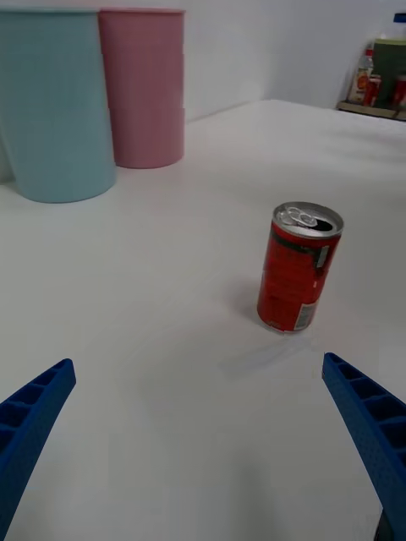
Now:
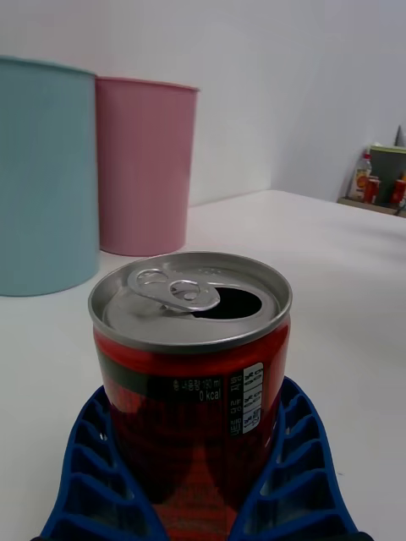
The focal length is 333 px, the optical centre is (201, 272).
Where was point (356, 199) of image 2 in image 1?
[356, 102]
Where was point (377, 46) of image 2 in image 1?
out of view
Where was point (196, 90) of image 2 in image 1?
[183, 13]
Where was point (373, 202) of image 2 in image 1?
[372, 104]
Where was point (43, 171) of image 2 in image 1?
[70, 102]
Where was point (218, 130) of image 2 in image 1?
[209, 42]
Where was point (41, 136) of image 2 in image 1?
[66, 73]
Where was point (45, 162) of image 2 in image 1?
[70, 95]
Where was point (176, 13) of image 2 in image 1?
out of view
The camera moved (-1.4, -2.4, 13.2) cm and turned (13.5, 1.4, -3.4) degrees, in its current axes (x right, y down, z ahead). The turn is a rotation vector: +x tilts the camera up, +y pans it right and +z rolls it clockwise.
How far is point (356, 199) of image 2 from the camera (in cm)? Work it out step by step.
In image 1: (356, 102)
Lens distortion: small
Corrected for the turn = (356, 102) rotated by (-13.5, -1.4, 3.4) degrees = (341, 201)
Parallax in x = 341 - 356 = -15 px
Pixels from centre = 341 - 201 = 140 px
Depth = (focal length * move right - pixels from centre * move ahead) / parallax = (333 * (-1.4) - 140 * 13.2) / (-15) = (-466.2 - 1848) / (-15) = -2314.2 / (-15) = 154.3 cm
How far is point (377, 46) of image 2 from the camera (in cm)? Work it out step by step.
In image 1: out of view, so can't triangulate
Estimated depth ≈ 124.9 cm
